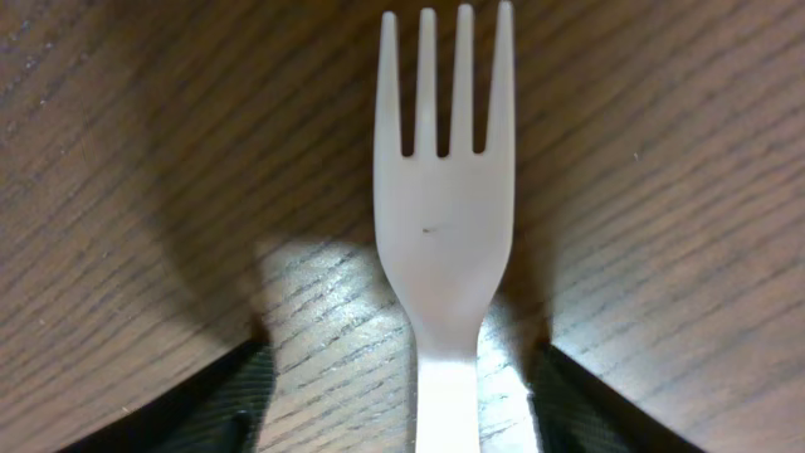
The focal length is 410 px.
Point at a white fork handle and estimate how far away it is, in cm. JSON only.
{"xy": [448, 379], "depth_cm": 8.9}
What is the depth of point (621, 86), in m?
0.070
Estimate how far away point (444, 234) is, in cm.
7.7
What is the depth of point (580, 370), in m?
0.079
